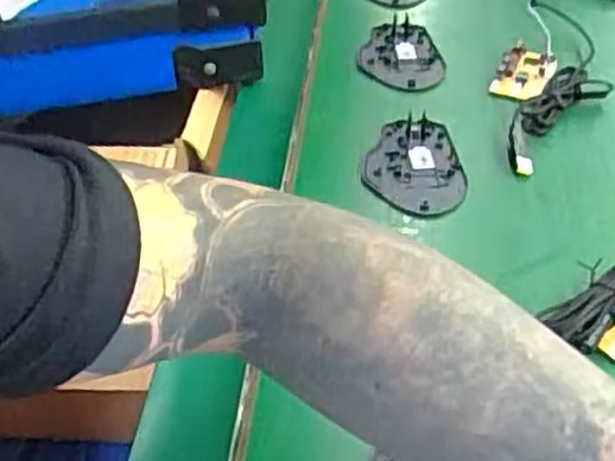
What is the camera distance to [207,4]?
2.059 feet

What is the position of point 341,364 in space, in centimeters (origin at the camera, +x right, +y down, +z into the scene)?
(1.2, 4.9, 29.2)

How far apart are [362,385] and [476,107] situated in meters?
0.411

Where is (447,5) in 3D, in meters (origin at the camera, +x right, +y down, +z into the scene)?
(0.144, -0.232, 0.823)

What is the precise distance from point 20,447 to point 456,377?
72.6 cm

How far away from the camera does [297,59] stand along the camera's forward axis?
0.720 metres

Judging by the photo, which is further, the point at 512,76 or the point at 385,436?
the point at 512,76

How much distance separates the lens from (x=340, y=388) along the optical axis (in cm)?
30.0

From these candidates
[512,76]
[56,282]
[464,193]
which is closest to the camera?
[56,282]

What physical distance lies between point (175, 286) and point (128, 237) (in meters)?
0.024

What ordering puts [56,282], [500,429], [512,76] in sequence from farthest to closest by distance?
[512,76]
[500,429]
[56,282]

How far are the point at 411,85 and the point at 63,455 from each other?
1.776 ft

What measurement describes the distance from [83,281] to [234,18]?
424 mm

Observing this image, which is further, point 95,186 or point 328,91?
point 328,91

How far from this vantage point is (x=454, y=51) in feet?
2.391

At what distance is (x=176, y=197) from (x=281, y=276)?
48mm

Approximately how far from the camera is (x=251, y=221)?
302 millimetres

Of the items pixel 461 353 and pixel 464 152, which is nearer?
pixel 461 353

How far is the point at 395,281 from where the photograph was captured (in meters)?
0.291

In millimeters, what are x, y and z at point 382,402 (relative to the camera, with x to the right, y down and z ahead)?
(28, 63, 295)

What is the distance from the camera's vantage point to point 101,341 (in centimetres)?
26.7

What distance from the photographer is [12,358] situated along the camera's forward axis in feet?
0.823

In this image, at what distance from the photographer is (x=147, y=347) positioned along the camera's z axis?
0.282 meters
